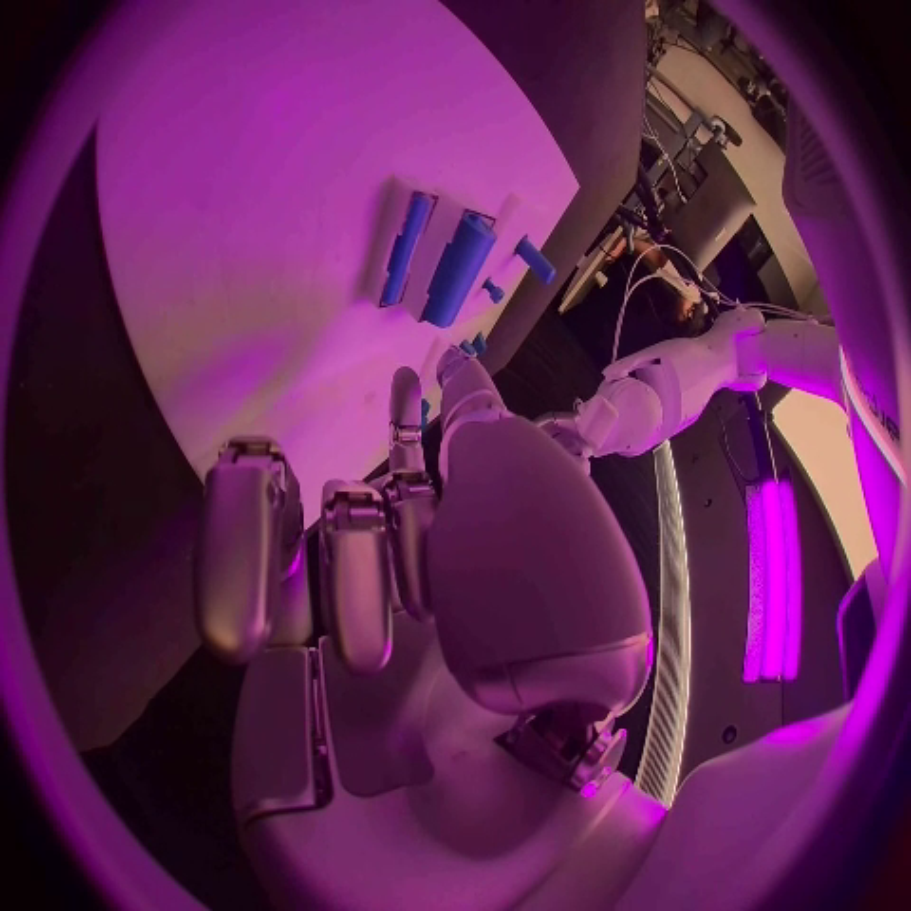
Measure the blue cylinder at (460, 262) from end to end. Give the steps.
Real size ≈ 5.8 cm
Opposite edges: (431, 321), (481, 221)
Size in the image = sqrt((481 - 431)^2 + (321 - 221)^2) = 112 px
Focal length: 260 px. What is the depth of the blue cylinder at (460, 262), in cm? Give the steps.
Depth = focal length * real size / size in the image = 260 * 5.8 / 112 = 13.5 cm
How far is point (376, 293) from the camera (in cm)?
11.8
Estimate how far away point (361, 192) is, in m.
0.079
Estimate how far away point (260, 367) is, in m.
0.099
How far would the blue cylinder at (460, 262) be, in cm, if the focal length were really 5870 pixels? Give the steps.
Depth = focal length * real size / size in the image = 5870 * 5.8 / 112 = 304.0 cm
